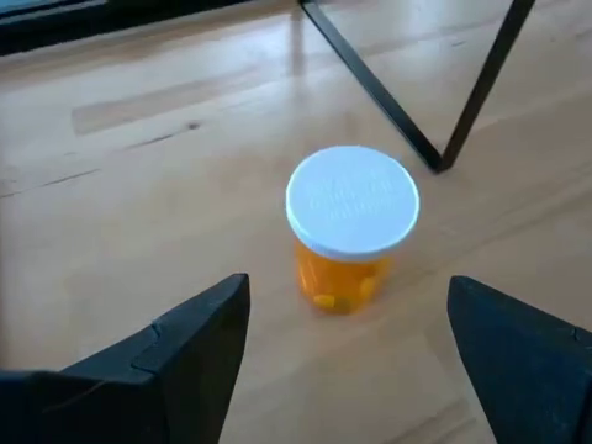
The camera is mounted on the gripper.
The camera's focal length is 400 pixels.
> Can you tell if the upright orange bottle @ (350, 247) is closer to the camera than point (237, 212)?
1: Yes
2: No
1: Yes
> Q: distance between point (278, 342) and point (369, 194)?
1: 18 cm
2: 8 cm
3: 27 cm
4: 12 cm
2: 8 cm
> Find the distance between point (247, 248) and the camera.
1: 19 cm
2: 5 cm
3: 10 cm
1: 19 cm
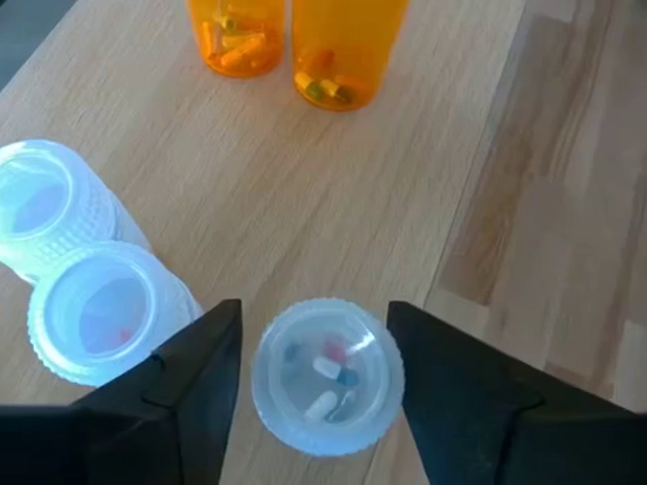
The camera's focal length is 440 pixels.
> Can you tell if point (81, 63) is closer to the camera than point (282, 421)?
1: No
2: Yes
1: No
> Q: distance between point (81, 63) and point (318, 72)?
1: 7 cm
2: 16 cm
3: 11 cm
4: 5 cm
3: 11 cm
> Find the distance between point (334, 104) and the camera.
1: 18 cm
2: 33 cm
1: 18 cm
